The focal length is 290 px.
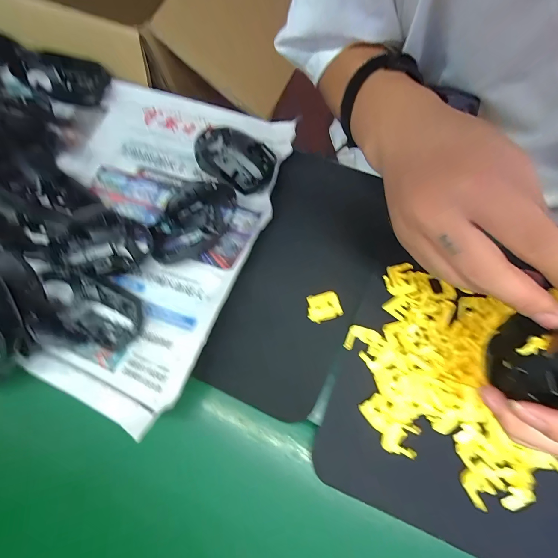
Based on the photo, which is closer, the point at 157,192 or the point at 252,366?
the point at 252,366

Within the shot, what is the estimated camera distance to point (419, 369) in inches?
11.21

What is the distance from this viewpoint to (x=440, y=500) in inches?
10.82

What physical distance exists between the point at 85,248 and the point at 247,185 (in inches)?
8.01

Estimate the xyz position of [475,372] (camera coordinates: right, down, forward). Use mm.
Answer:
(181, 86, 270)

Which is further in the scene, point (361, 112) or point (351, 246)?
point (351, 246)

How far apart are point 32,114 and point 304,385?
45.8 cm

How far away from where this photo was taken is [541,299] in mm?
151

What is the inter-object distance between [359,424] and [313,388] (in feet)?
0.185

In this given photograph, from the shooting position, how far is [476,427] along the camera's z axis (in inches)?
10.83

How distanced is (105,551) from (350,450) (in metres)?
0.307

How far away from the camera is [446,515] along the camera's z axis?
0.269m

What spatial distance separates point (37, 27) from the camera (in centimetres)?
45.0

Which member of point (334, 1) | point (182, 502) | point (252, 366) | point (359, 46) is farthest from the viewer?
point (182, 502)

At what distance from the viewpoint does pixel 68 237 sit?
0.333 m

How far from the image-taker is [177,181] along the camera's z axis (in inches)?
14.68

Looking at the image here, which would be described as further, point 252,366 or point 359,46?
point 252,366

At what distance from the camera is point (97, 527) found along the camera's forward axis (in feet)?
1.135

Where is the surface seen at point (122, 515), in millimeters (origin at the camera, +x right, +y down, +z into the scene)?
(-192, 291, 361)

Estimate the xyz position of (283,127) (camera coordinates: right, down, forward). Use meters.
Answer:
(0.006, -0.199, 0.386)

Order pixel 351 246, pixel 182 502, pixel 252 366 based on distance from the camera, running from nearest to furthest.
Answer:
pixel 252 366, pixel 351 246, pixel 182 502

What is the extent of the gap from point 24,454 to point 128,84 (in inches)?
19.32

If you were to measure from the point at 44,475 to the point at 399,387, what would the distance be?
16.93 inches
